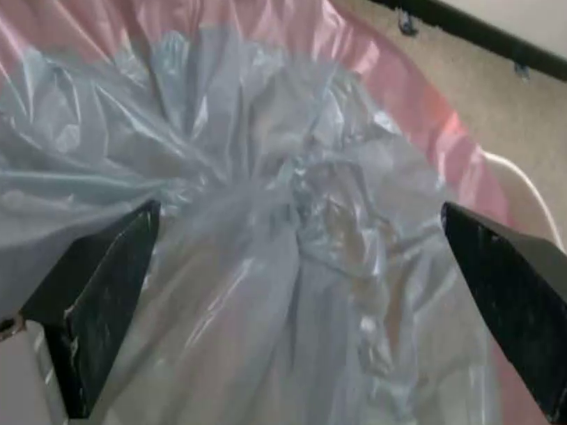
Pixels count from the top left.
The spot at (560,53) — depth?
about 1036 millimetres

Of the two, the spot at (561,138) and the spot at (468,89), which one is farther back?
the spot at (561,138)

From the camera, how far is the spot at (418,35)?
about 870 millimetres

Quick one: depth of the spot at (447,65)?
about 884 millimetres

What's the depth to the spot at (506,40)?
about 978 millimetres

